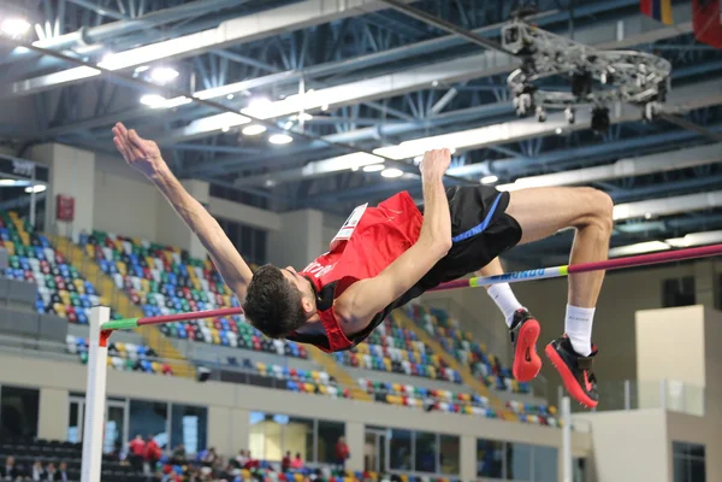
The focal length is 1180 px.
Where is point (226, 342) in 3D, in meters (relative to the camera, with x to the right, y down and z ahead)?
(-2.27, 1.72, 19.97)

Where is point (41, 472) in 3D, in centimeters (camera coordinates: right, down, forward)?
(-379, 275, 1405)

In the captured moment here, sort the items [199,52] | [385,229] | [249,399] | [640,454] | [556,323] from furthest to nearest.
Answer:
[556,323], [640,454], [249,399], [199,52], [385,229]

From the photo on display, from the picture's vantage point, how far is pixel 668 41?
54.2ft

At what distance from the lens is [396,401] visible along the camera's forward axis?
2095 centimetres

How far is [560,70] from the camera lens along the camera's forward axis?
46.8 ft

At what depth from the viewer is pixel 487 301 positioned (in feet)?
87.8

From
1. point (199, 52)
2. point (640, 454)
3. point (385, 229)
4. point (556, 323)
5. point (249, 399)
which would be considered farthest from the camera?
point (556, 323)

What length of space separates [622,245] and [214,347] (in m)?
12.0

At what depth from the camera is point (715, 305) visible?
27531 mm

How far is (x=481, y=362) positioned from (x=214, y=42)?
41.8 feet

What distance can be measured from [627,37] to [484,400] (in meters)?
10.7

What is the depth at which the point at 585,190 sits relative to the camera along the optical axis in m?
4.65

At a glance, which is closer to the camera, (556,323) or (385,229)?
(385,229)

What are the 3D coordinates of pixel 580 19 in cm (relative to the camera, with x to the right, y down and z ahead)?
(279, -281, 1503)

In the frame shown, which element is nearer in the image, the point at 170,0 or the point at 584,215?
the point at 584,215

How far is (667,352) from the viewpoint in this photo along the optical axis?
946 inches

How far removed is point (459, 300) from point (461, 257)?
22.3 m

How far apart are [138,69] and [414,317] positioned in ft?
36.6

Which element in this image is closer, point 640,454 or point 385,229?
point 385,229

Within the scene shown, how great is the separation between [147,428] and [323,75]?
5.72m

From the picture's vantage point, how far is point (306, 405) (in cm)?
1934

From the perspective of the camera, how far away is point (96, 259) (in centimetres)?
1977
